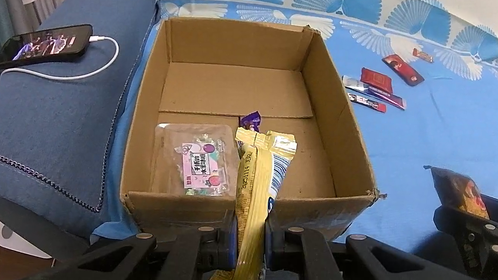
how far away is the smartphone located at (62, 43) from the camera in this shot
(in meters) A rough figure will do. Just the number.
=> 0.33
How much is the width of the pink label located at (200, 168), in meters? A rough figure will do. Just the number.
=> 0.05
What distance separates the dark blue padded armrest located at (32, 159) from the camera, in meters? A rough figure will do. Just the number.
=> 0.25
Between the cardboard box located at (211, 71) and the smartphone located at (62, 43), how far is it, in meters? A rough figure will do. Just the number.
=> 0.28
